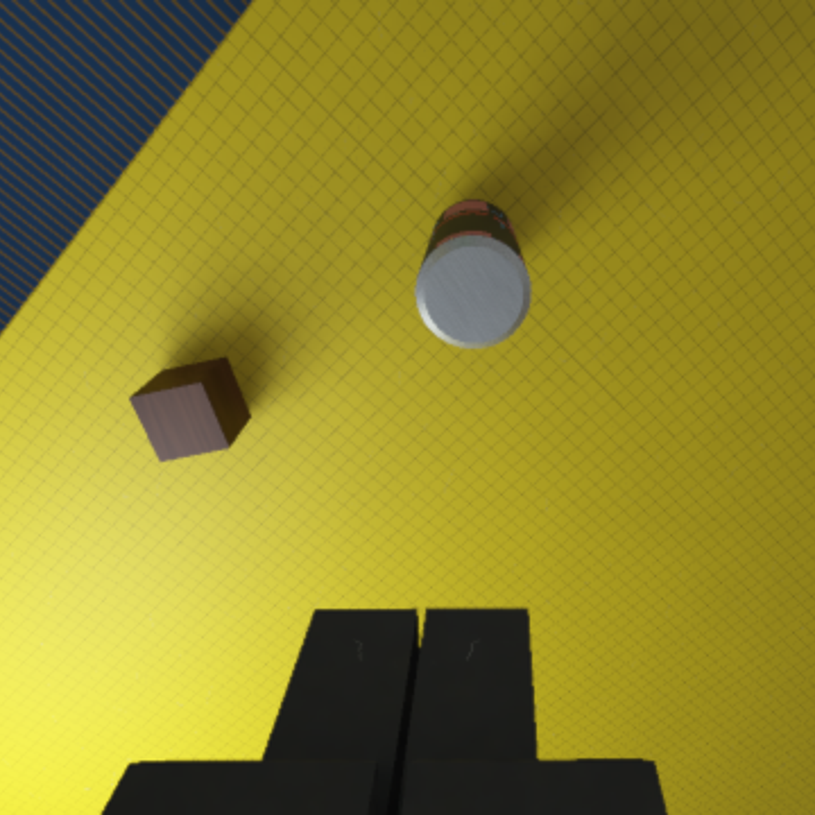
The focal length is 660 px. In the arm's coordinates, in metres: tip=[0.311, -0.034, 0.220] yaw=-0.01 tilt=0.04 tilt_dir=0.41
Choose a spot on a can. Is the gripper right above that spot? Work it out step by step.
Can: pixel (474, 277)
Going straight down, the gripper lands at: (458, 284)
Gap right in the image ~ 0.007 m
Gap up in the image ~ 0.003 m
Image right, in the arm's axes = (cos(yaw), sin(yaw)) = (cos(-0.01), sin(-0.01)) = (1.000, -0.010)
Image up, in the arm's axes = (-sin(yaw), cos(yaw)) = (0.010, 1.000)
Move = gap right * image right + gap up * image up = 0.007 * (1.000, -0.010) + 0.003 * (0.010, 1.000) = (0.007, 0.003) m
New position = tip + move = (0.311, -0.034) + (0.007, 0.003) = (0.318, -0.031) m
Distance to move = sqrt(0.007**2 + 0.003**2) = 0.008 m
Lined up (within 0.02 m)? 0.008 < 0.02, so yes
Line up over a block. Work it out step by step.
Block: pixel (191, 408)
Going straight down, the gripper lands at: (458, 284)
Gap right in the image ~ -0.171 m
Gap up in the image ~ -0.099 m
Image right, in the arm's axes = (cos(yaw), sin(yaw)) = (cos(-0.01), sin(-0.01)) = (1.000, -0.010)
Image up, in the arm's axes = (-sin(yaw), cos(yaw)) = (0.010, 1.000)
Move = gap right * image right + gap up * image up = -0.171 * (1.000, -0.010) + (-0.099) * (0.010, 1.000) = (-0.172, -0.097) m
New position = tip + move = (0.311, -0.034) + (-0.172, -0.097) = (0.139, -0.131) m
Distance to move = sqrt((-0.172)**2 + (-0.097)**2) = 0.197 m
Lined up before moving (within 0.02 m)? 0.197 >= 0.02, so no
